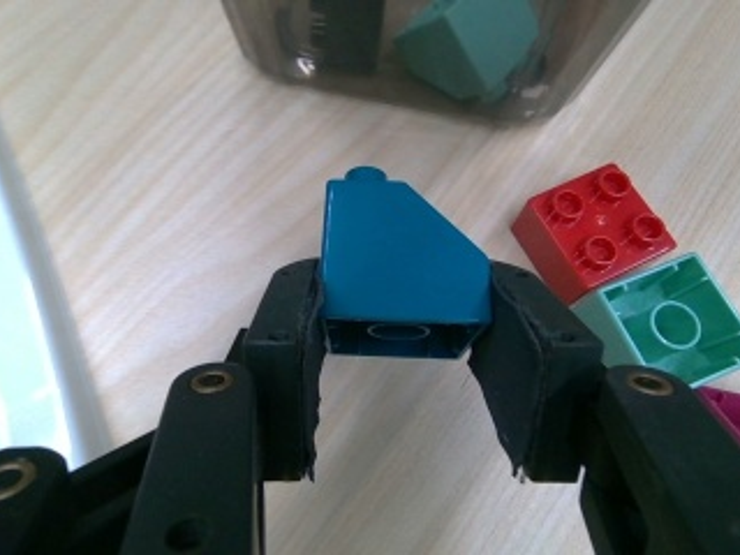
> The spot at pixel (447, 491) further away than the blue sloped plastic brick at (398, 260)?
Yes.
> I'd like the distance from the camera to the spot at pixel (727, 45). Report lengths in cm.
19.9 cm.
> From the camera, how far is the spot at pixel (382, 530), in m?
0.134 m.
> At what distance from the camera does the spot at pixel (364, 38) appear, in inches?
6.0 in.
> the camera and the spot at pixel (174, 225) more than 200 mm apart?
No.
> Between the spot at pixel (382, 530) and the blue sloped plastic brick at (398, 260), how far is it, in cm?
7.9 cm.
